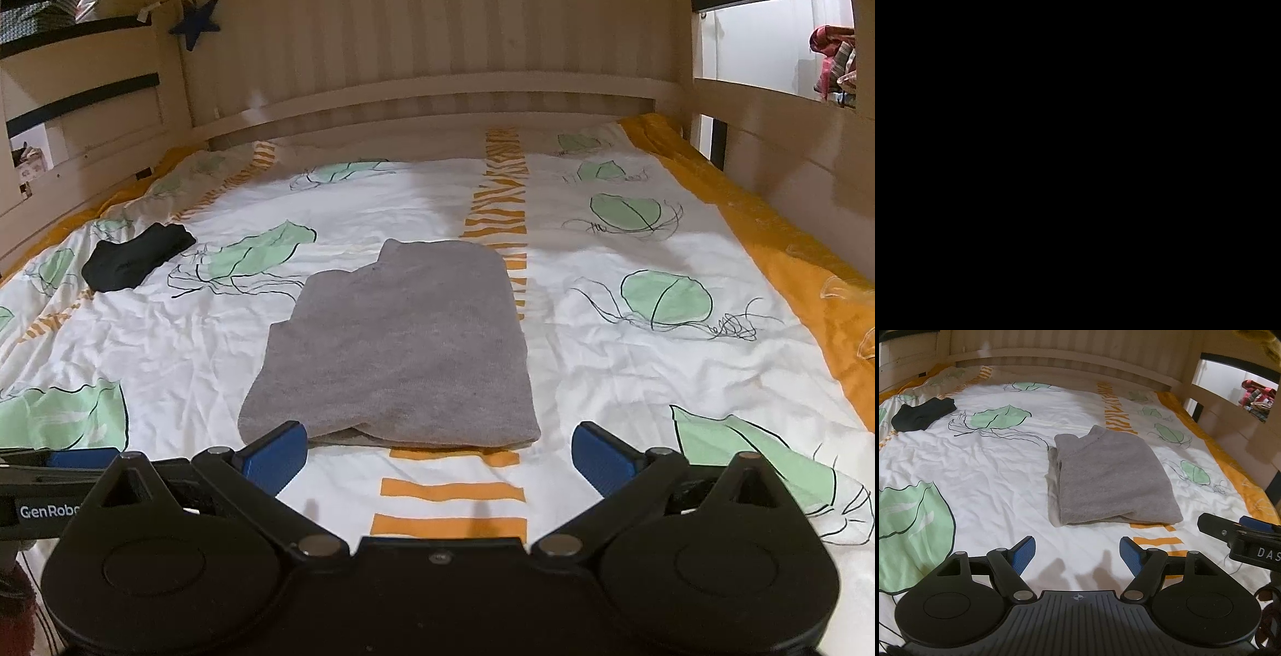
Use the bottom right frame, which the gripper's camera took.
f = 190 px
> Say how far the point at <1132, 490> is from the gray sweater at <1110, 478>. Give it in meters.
roughly 0.041 m
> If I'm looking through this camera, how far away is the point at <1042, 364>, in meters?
roughly 1.058 m
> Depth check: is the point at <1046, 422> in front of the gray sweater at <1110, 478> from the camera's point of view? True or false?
false
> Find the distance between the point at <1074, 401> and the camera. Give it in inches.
roughly 28.7 in
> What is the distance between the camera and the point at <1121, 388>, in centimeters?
roughly 105.3 cm
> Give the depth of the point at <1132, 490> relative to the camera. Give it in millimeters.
roughly 292 mm
